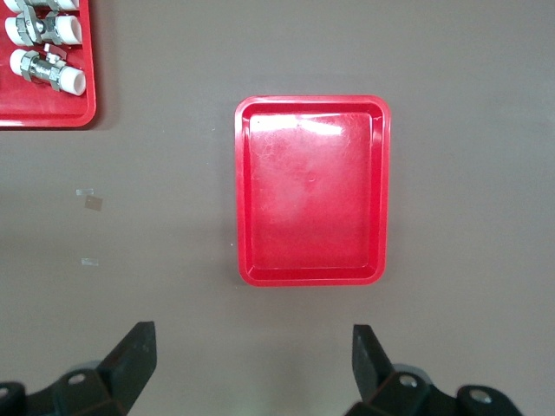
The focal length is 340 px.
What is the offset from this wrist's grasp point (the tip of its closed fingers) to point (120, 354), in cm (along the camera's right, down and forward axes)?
(-4.7, -0.7, -4.3)

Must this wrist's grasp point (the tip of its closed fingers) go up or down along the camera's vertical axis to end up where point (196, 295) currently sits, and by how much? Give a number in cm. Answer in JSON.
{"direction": "down", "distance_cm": 10.5}

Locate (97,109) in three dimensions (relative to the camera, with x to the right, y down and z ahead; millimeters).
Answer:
(-318, -174, 580)

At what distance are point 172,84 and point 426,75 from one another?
0.44 metres

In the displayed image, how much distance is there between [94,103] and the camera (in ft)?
1.81

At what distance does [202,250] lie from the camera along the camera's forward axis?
0.62 meters

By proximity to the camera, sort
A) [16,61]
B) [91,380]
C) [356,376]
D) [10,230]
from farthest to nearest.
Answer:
[10,230] > [16,61] > [356,376] > [91,380]

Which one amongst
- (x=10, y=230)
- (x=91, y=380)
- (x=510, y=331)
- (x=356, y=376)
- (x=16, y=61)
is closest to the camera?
(x=91, y=380)

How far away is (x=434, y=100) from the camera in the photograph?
0.59m

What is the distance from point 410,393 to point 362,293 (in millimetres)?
566

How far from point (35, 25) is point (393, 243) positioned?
27.09 inches

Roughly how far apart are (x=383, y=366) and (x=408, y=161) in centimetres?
54.7

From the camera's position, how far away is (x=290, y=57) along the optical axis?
22.62 inches

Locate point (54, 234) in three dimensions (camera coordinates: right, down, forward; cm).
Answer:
(-41.5, 4.6, 61.3)

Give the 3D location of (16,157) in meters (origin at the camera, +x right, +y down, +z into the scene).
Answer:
(-0.468, -0.093, 0.590)

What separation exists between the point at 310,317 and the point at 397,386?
566mm

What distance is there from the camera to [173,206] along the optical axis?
61.0 centimetres

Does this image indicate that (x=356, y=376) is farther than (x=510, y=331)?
No

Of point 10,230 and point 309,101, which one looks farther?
point 10,230

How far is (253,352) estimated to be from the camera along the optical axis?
0.66 m

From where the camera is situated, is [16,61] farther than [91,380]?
Yes

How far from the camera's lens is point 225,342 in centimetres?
65.1

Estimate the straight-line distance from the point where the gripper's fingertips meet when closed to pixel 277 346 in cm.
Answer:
53.3

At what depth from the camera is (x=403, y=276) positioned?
63.8 centimetres

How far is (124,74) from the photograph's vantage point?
0.57 m

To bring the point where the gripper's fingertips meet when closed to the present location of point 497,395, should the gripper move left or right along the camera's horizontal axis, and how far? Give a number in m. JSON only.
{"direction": "right", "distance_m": 0.074}

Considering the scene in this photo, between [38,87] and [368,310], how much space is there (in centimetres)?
71.4
